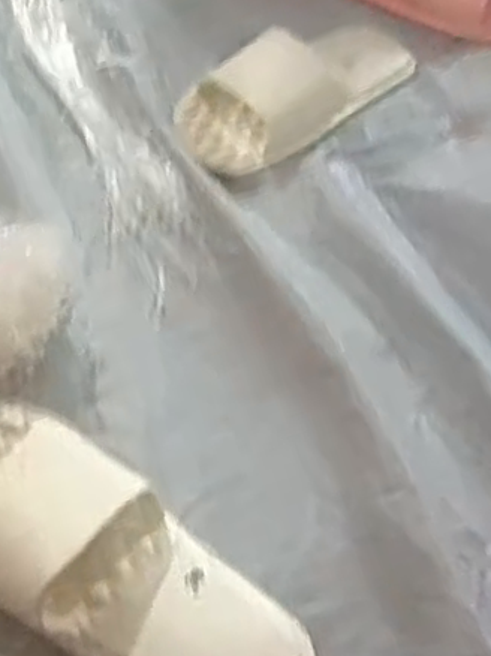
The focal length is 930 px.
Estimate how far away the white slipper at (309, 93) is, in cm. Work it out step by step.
Opposite edges: (197, 161), (384, 32)
Physical size across the view ≈ 18.3 cm
Size in the image = √((384 - 197)² + (161 - 32)²) = 227 px
Distance = focal length × physical size / size in the image = 930 × 18.3 / 227 = 75.0 cm
